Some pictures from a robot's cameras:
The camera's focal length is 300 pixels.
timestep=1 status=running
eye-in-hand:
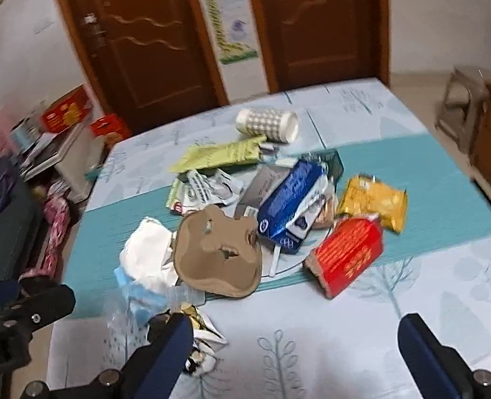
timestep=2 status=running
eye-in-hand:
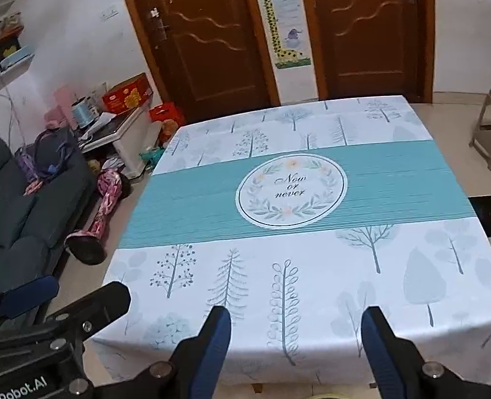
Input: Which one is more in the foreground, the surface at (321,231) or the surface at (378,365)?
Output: The surface at (378,365), I think.
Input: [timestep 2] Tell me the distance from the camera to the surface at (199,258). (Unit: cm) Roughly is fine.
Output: It's about 46cm away.
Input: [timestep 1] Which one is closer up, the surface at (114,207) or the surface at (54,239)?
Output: The surface at (114,207) is closest.
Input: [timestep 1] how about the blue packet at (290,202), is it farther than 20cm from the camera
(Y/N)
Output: Y
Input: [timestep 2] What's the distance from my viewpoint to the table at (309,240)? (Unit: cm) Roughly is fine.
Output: Around 42cm.
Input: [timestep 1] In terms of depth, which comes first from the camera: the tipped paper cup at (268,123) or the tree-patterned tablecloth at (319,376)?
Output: The tree-patterned tablecloth is in front.
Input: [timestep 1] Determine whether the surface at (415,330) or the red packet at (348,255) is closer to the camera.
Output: Going with the surface at (415,330).
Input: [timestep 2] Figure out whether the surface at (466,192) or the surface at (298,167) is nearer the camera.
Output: The surface at (298,167) sits closer.
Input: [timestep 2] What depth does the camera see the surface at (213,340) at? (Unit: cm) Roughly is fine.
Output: About 10cm.
